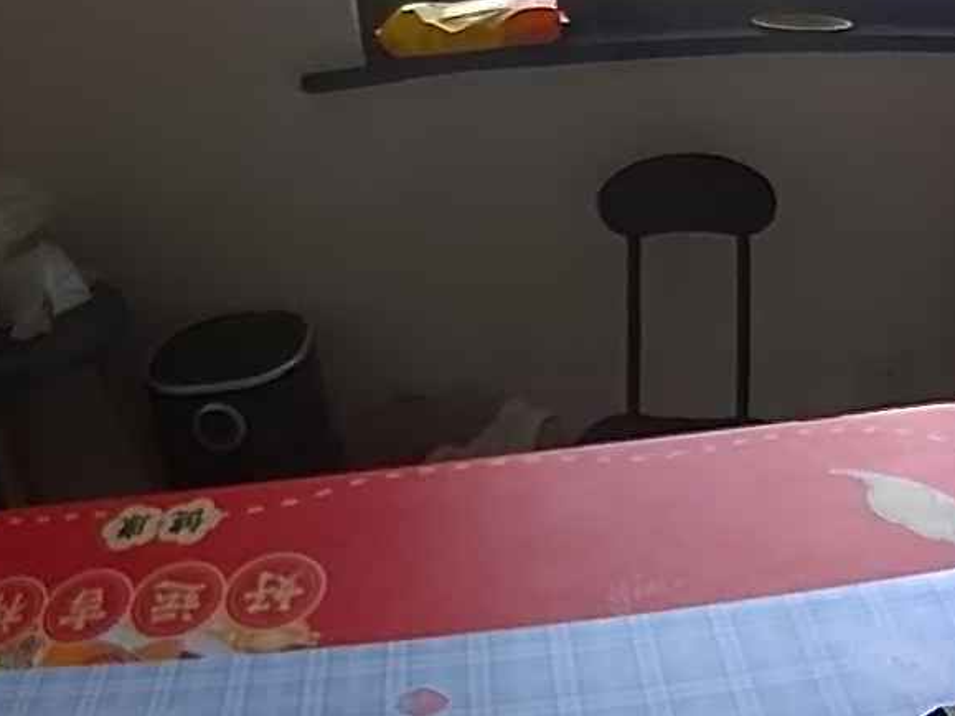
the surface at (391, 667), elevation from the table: 0 mm.
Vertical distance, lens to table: 430 mm.
